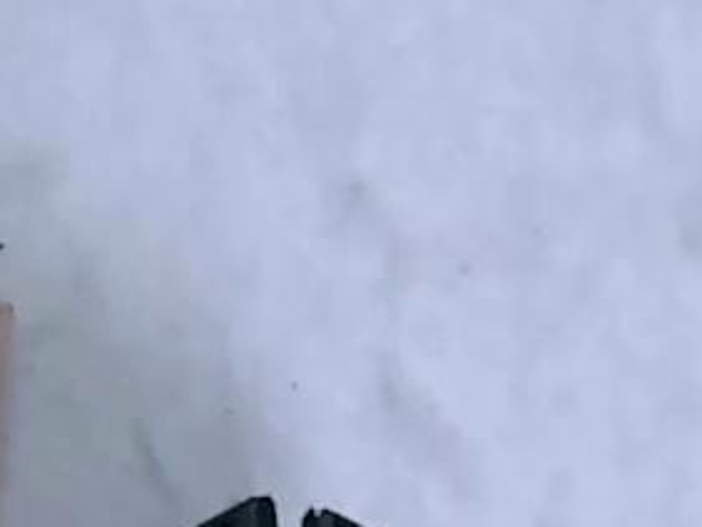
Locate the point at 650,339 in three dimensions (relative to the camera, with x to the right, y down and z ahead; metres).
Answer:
(0.035, 0.009, 0.133)

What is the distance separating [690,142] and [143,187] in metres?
0.062

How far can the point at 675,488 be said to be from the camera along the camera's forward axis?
0.442 feet

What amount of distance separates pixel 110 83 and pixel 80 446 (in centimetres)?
4.3

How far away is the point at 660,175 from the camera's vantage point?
0.429ft

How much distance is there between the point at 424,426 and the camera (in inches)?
5.29

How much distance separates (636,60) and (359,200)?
0.034 metres

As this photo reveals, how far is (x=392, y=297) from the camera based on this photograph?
133 millimetres

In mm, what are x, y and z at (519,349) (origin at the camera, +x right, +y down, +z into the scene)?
(20, 10, 133)

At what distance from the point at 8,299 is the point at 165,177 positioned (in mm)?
24

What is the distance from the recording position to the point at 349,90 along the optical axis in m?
0.130

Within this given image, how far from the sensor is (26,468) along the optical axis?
135 millimetres

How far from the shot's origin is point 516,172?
13.1cm

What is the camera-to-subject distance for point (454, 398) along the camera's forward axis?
0.439 feet

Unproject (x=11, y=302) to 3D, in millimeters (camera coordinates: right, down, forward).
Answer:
(-40, 5, 133)

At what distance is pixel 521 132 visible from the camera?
13.0 cm

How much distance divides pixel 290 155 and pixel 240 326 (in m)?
0.021

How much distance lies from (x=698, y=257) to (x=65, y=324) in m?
0.074
